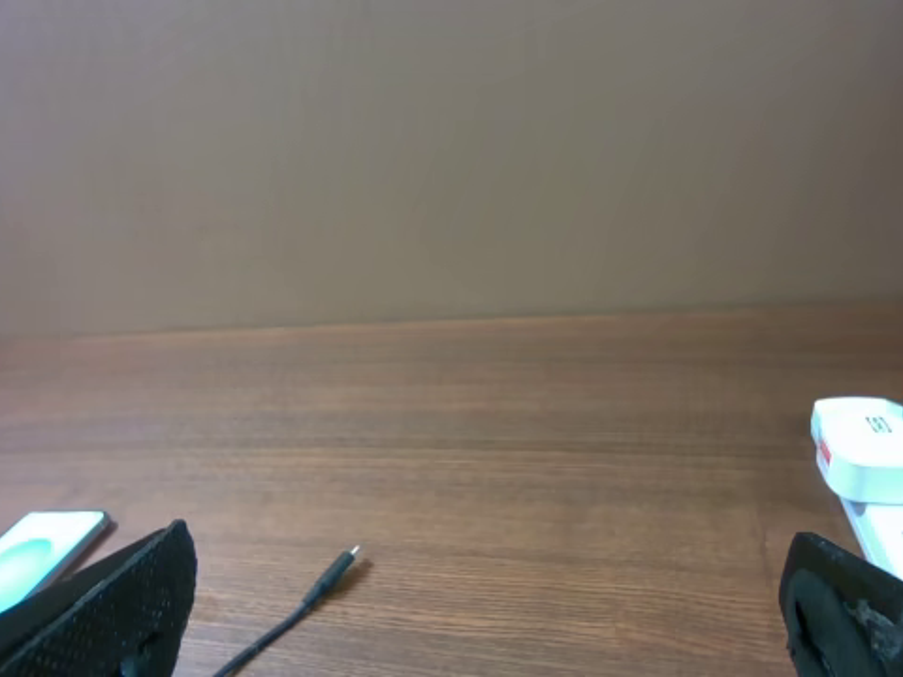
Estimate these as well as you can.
**Question:** How far does the hand need to go straight ahead to be even with the white adapter seen at x=890, y=459? Measure in cm. Number only.
**Answer:** 17.3

**Question:** How far does the hand need to go straight ahead to be even with the phone seen at x=46, y=542? Measure in cm. Number only.
**Answer:** 22.6

**Question:** If I wanted my jaws lined up with the phone seen at x=46, y=542, how far would I slide sideways? Measure in cm. Number only. Use signs: + is left.
**Answer:** 28.8

